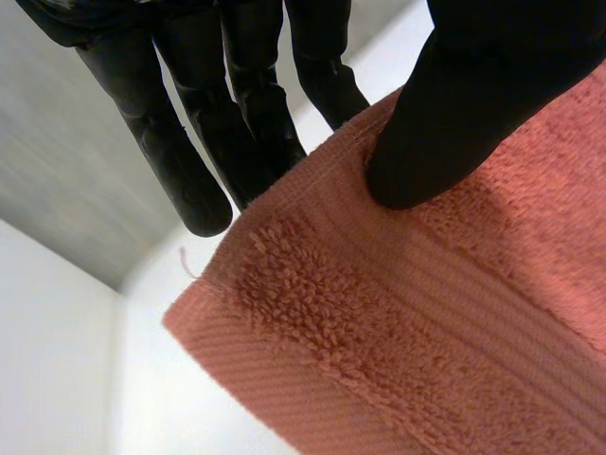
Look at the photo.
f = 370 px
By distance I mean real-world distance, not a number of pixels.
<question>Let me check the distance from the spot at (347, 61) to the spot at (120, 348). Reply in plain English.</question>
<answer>Around 58.1 centimeters.</answer>
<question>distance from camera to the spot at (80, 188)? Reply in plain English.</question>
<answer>56.4 centimeters or so.</answer>
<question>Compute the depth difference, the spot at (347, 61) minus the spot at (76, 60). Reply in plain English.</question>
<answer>The spot at (347, 61) sits 14.6 centimeters further back.</answer>
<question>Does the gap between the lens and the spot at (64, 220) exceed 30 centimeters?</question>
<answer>Yes</answer>
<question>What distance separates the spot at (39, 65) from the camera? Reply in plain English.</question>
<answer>Roughly 49.0 centimeters from the viewpoint.</answer>
